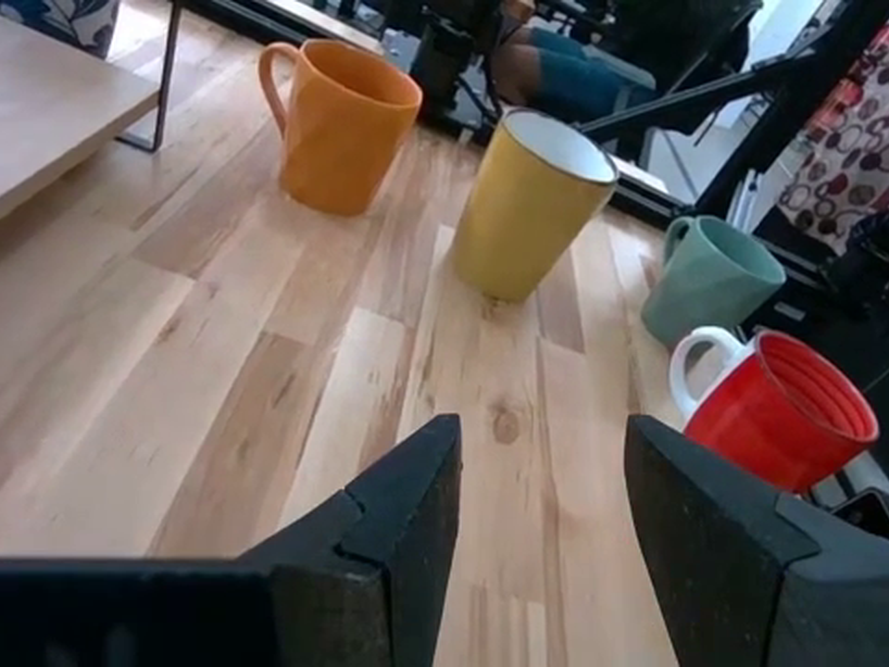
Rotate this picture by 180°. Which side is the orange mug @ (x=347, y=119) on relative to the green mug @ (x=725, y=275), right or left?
right
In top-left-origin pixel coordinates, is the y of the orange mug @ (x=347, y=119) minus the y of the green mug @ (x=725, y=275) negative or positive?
negative
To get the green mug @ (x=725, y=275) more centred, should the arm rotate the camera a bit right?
yes
